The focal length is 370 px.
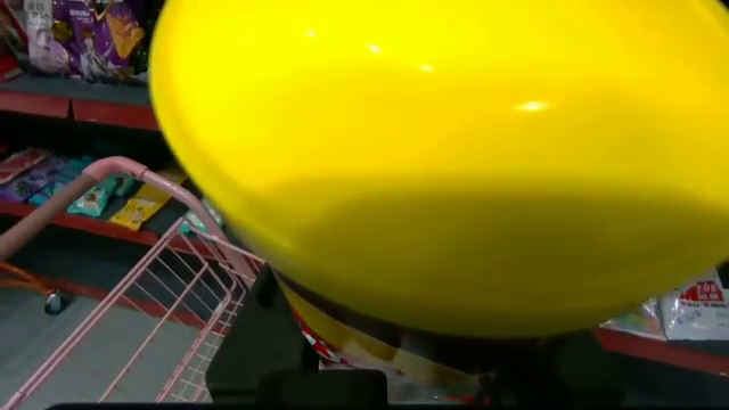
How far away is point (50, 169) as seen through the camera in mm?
1186

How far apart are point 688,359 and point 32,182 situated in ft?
5.863

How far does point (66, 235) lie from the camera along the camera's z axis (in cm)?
148.1

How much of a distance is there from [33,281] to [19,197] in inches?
19.42

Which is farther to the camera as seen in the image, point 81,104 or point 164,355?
point 164,355

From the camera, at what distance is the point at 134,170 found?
2.007 feet

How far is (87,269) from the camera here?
4.532ft

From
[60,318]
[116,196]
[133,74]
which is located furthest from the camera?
[60,318]

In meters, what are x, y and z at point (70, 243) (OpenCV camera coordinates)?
(-1.192, 0.143, 1.463)

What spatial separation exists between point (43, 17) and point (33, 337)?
1.204 meters

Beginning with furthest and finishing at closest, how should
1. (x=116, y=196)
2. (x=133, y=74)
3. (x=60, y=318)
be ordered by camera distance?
(x=60, y=318), (x=116, y=196), (x=133, y=74)

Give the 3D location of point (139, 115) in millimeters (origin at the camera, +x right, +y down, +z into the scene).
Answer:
(-430, -174, 692)

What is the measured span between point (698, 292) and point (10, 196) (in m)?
1.827

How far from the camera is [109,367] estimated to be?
125.7 centimetres

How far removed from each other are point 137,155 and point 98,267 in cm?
51.0

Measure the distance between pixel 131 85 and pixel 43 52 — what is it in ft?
0.722

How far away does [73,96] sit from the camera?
0.734 metres

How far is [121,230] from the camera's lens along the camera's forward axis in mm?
1005

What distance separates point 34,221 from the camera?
511 mm

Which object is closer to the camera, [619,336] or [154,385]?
[619,336]

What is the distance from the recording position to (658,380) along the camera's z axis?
3.463 feet

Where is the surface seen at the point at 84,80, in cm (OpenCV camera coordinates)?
(-59.2, -26.6, 76.7)

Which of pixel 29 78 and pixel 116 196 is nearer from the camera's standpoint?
pixel 29 78
